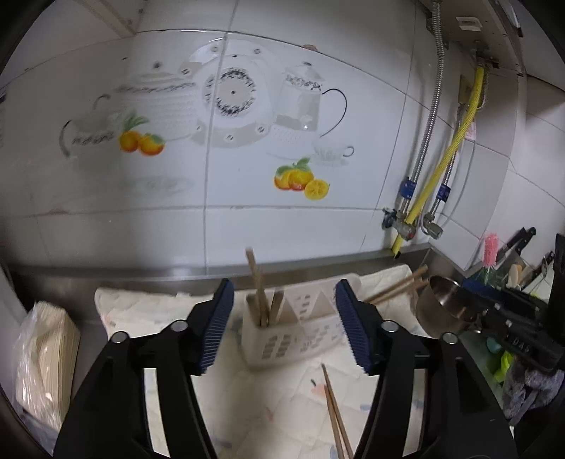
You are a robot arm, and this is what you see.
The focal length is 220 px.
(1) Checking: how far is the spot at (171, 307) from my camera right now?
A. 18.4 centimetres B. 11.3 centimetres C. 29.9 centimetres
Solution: C. 29.9 centimetres
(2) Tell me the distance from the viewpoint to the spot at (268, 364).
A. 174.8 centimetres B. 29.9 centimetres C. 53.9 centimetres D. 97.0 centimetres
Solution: B. 29.9 centimetres
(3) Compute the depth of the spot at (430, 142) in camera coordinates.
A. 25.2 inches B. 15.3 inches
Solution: B. 15.3 inches
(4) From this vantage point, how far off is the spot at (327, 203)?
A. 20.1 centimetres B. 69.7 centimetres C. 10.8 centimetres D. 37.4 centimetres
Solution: D. 37.4 centimetres
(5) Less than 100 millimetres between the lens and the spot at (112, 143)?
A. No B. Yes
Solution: A. No
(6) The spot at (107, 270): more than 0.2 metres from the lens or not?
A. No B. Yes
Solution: B. Yes
